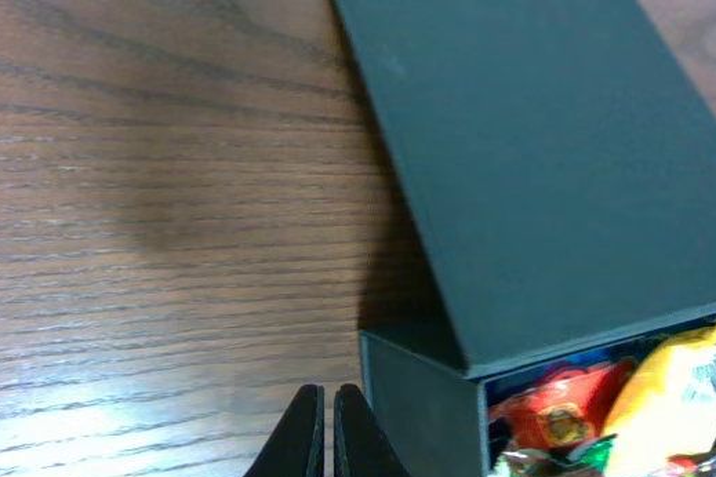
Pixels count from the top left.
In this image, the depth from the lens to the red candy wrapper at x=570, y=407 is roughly 19.5 cm.
